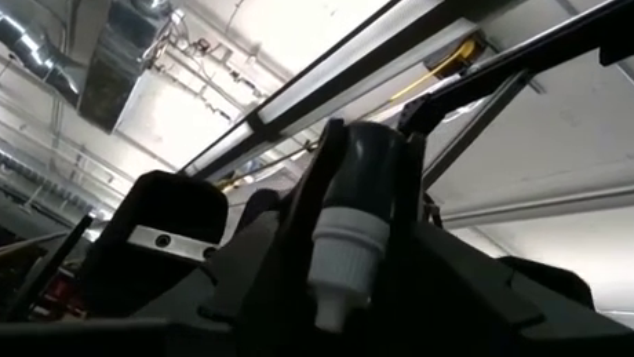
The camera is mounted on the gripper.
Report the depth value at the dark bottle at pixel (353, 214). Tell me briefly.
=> Roughly 10 cm.
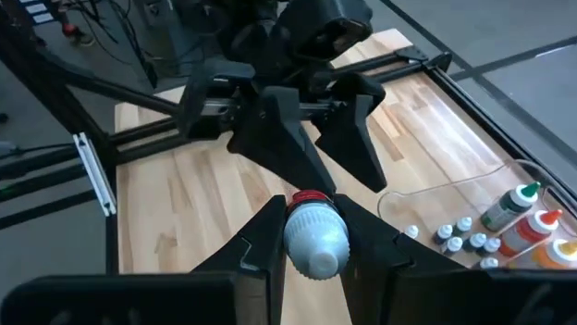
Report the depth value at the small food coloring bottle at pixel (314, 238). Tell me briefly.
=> Roughly 7 cm.
